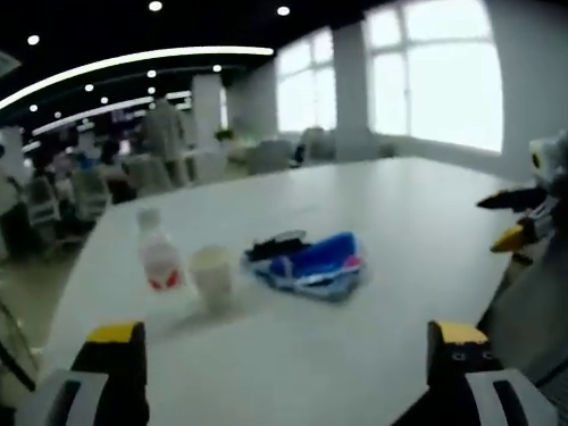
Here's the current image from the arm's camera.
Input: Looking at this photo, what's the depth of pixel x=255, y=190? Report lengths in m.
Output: 0.99 m
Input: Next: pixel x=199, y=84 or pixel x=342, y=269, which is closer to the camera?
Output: pixel x=342, y=269
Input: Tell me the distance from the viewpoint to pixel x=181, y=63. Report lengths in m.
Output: 4.19 m
